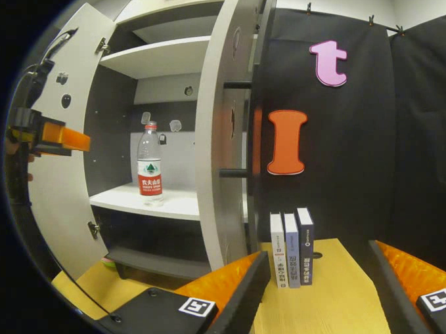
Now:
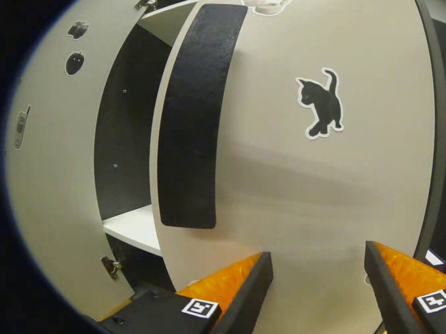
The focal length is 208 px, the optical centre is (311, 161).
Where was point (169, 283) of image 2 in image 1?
[136, 240]
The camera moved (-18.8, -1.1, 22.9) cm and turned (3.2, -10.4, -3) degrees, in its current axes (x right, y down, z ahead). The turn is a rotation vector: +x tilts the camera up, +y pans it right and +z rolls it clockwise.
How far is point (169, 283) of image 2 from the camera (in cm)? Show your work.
Match in image 1: (136, 240)
Lens distortion: too large to triangulate
Depth by eye ≈ 29.8 cm
